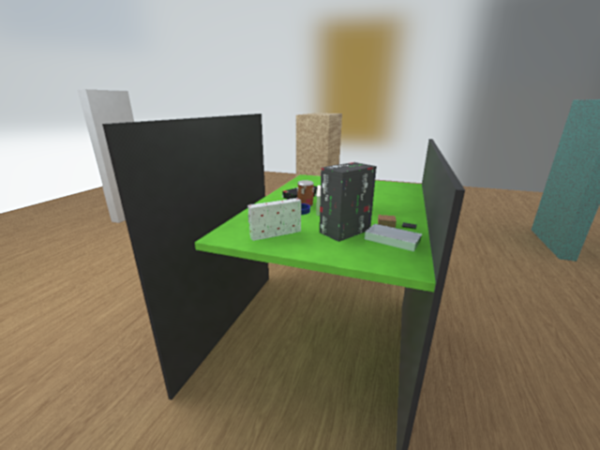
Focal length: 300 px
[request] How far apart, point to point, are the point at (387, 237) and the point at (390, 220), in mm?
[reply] 157
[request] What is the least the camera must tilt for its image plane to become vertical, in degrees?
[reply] 22
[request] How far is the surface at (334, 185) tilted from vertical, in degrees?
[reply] 0
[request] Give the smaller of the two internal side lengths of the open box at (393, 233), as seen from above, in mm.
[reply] 85
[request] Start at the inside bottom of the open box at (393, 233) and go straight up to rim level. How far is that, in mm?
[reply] 26
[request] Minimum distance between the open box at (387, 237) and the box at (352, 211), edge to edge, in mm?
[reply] 12
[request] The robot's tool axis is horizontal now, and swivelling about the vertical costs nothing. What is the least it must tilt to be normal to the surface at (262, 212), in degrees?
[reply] 0
